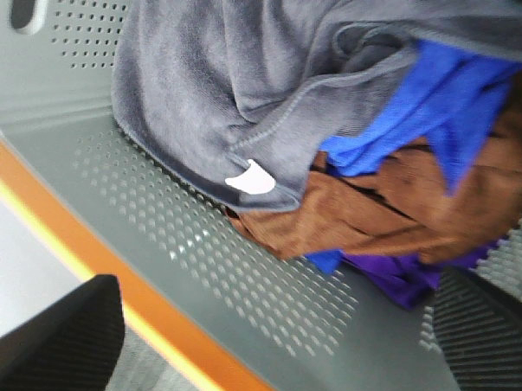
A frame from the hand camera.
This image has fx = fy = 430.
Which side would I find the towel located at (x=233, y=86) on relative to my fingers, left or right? Left.
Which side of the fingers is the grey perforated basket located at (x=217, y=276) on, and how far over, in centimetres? Left: 3.8 cm.
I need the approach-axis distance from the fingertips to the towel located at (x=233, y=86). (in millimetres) 224 mm.
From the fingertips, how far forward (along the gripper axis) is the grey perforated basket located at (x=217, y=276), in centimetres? 16.1 cm.
